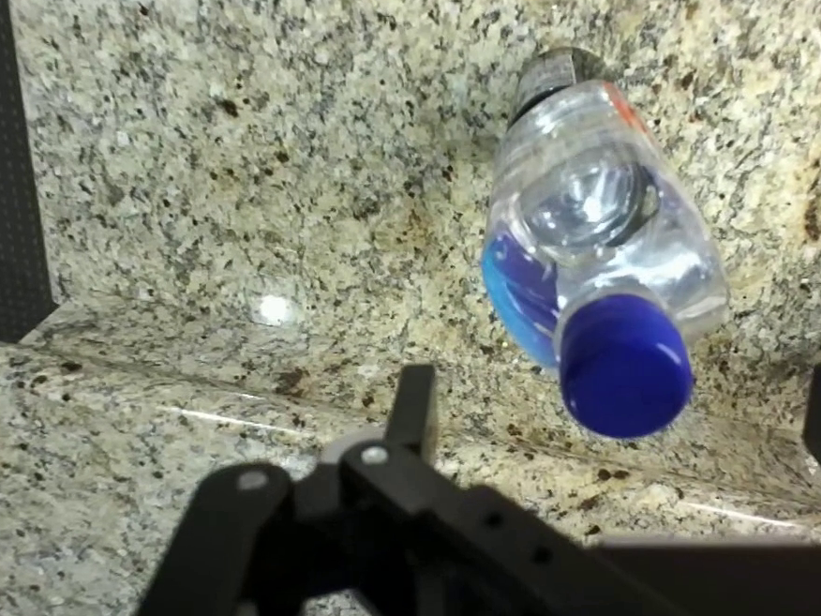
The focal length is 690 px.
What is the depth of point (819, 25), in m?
0.388
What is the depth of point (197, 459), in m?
0.425
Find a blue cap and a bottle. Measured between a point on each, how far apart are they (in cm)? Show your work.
Blue cap: pixel (625, 359), depth ≈ 14.9 cm
Bottle: pixel (604, 277), depth ≈ 18.0 cm
Offset across the image ≈ 2.0 cm
Depth offset = 18.0 - 14.9 = 3.1 cm
Straight-line distance = √(offset across the image² + depth offset²) = √(2.0² + 3.1²) = 3.7 cm
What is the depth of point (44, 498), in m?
0.450
